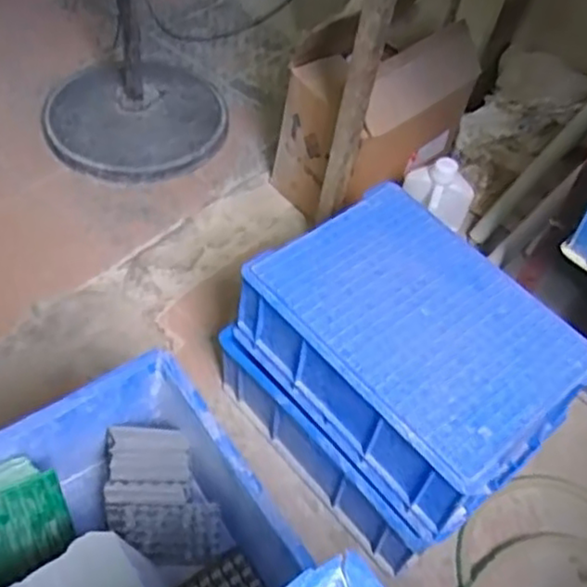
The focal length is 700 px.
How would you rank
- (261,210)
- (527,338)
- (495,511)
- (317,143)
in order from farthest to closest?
(261,210) > (317,143) > (495,511) > (527,338)

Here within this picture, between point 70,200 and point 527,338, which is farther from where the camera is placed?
point 70,200

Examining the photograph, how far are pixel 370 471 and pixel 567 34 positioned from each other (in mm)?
1037

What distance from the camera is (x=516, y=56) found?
152.4 centimetres

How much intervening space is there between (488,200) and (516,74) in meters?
0.282

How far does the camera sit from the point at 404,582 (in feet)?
3.658

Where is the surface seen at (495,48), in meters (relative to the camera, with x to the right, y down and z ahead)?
(0.449, -0.544, 1.554)

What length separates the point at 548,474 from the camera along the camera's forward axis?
49.87 inches

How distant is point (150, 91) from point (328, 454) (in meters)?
1.071

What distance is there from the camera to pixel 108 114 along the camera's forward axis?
5.684ft

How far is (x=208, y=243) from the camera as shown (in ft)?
4.909

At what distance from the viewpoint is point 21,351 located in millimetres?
1316

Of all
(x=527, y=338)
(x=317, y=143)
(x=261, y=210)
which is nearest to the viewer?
(x=527, y=338)

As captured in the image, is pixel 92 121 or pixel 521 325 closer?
pixel 521 325

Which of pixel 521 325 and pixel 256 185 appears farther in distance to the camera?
pixel 256 185

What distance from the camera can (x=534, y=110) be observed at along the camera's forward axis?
1.478 metres

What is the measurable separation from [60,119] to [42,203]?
0.993 feet

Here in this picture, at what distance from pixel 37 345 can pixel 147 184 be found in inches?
19.20

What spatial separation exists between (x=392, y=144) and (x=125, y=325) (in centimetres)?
62.0

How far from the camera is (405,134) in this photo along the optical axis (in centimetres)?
136.3

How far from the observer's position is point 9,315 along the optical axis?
1417 mm

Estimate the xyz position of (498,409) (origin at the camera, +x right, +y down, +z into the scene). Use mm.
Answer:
(278, 157, 949)

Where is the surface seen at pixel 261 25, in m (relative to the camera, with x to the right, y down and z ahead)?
(-0.088, -0.751, 1.965)
